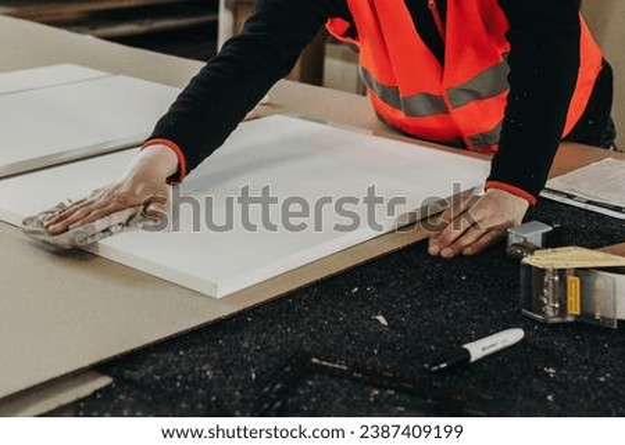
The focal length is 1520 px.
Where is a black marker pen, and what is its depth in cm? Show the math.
Position in the image: (477, 350)
Edges: (429, 368), (522, 332)
Span in the image = √((522 − 429)² + (368 − 332)²) = 100 px
Actual span ≈ 12.5 cm
Distance = focal length × actual span ÷ span in the image = 1520 × 12.5 ÷ 100 = 190.0 cm
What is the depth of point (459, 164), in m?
2.575
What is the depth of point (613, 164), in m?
2.664
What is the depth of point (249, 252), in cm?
211.7
